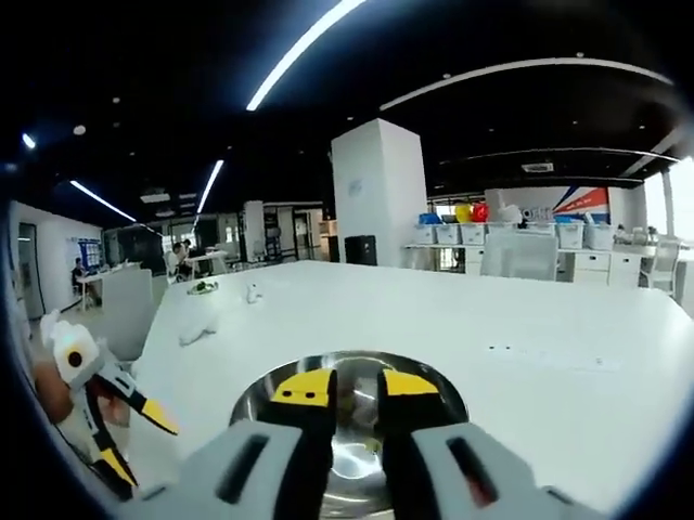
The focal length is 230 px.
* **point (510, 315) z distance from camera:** 0.5 m
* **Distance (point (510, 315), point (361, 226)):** 2.7 m
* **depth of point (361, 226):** 3.1 m
